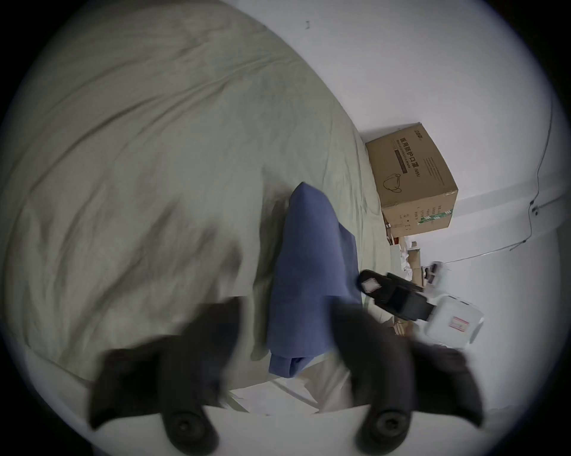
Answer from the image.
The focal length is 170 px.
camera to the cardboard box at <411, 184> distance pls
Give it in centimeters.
Maybe 78.3cm.

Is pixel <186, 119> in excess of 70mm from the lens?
Yes.

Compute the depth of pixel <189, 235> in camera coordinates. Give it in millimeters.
119mm, roughly.

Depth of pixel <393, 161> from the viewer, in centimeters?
I'd say 90.3cm.

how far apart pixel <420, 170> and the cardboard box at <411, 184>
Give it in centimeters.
Somewhere around 12.0cm.

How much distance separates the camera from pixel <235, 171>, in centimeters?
Roughly 16.6cm.

